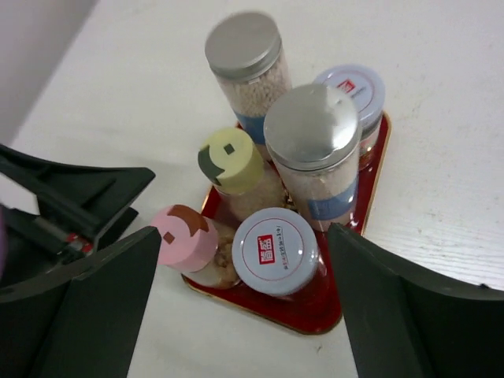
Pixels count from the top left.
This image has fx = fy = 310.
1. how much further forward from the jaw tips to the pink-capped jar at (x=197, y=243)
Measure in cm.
3.5 centimeters in the pointing direction.
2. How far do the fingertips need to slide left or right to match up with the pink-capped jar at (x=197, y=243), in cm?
Probably 3.6 centimeters left.
